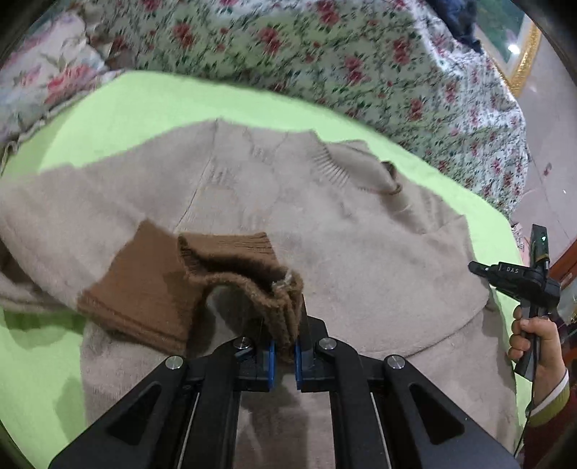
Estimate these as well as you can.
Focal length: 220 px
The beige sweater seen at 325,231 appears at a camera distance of 19.9 cm.
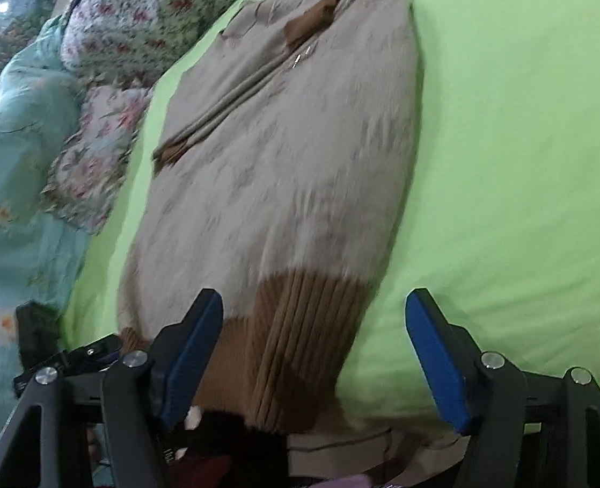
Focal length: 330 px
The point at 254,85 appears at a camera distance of 36.5 cm.
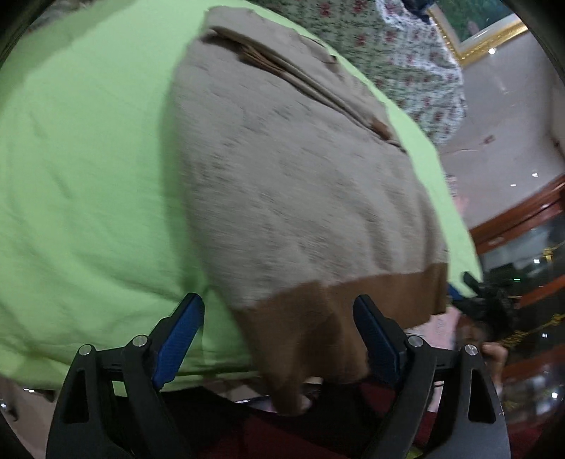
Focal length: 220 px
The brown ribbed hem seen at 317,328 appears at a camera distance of 13.0 cm.
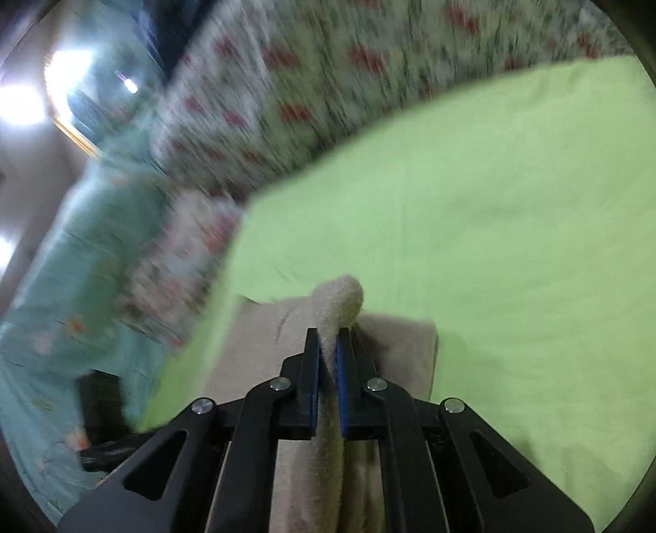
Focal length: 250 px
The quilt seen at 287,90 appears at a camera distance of 30.2 cm.
